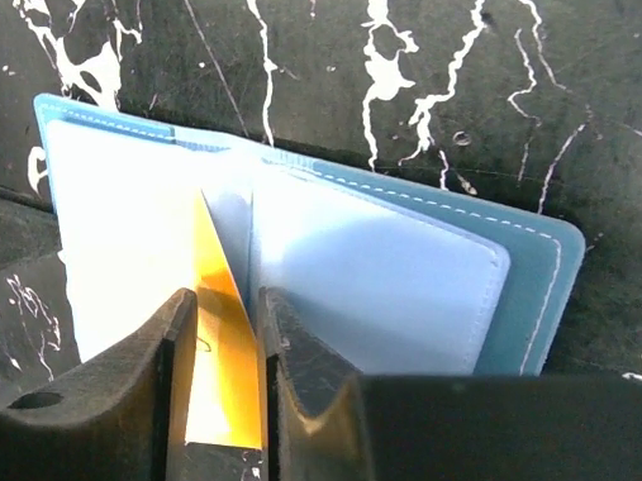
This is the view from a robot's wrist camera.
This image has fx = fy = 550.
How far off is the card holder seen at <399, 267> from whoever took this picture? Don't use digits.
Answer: thirteen centimetres
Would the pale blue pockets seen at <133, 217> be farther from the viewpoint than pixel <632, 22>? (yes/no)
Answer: yes
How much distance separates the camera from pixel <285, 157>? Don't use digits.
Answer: fourteen centimetres
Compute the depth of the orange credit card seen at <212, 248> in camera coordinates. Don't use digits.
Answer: fifteen centimetres
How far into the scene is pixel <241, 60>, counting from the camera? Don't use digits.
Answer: thirteen centimetres
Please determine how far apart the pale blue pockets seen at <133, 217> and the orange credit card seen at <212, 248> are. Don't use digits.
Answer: three centimetres
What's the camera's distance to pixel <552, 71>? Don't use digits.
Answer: eleven centimetres
